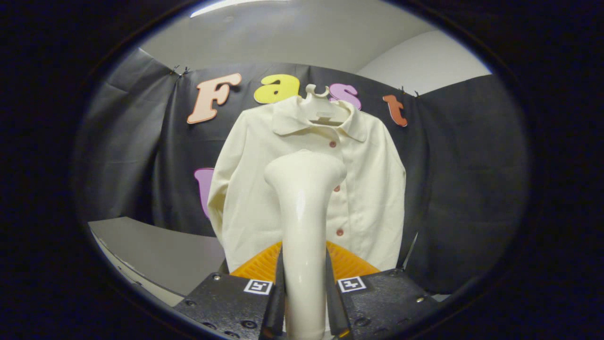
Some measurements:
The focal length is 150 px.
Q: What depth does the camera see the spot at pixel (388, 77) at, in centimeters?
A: I'd estimate 128.7 centimeters.
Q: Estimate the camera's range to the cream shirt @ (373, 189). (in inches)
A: About 12.0 inches from the camera.
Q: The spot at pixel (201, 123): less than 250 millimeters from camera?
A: no
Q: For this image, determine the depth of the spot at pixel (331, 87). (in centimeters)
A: The camera is 73.1 centimeters from the spot at pixel (331, 87).
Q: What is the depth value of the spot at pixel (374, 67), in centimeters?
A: The spot at pixel (374, 67) sits about 148.3 centimeters away.
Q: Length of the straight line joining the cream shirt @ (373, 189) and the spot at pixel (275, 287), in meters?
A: Around 0.293 meters.
